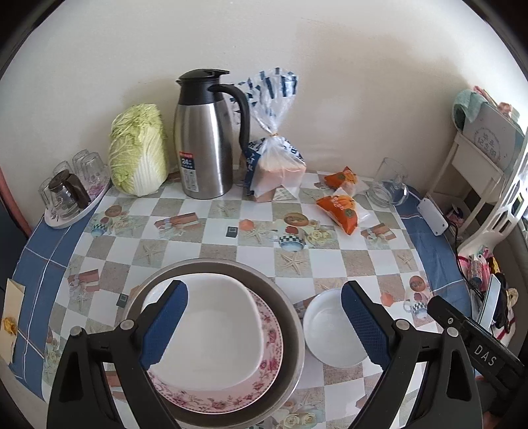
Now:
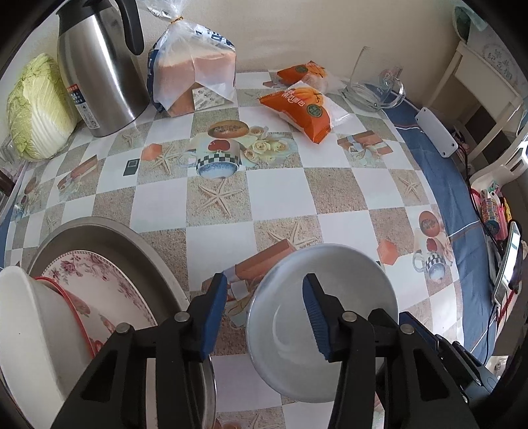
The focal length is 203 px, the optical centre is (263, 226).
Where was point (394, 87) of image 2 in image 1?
[402, 188]
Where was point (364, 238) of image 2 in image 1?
[373, 291]
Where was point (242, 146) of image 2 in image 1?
[305, 232]
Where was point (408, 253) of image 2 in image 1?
[400, 301]
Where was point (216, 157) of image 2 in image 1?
[290, 237]
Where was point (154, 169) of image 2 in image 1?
[250, 237]
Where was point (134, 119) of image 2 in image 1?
[224, 193]
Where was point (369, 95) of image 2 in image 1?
[384, 193]
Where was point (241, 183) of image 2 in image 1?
[306, 256]
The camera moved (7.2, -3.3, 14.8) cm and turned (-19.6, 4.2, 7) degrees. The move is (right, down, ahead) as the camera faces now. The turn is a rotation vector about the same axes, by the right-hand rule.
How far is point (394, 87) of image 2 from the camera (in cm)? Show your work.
Match in image 1: (402, 188)
Lens distortion: too large to triangulate
Estimated depth ≈ 21.6 cm
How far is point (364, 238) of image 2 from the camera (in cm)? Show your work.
Match in image 1: (373, 291)
Lens distortion: too large to triangulate
Estimated depth ≈ 19.6 cm
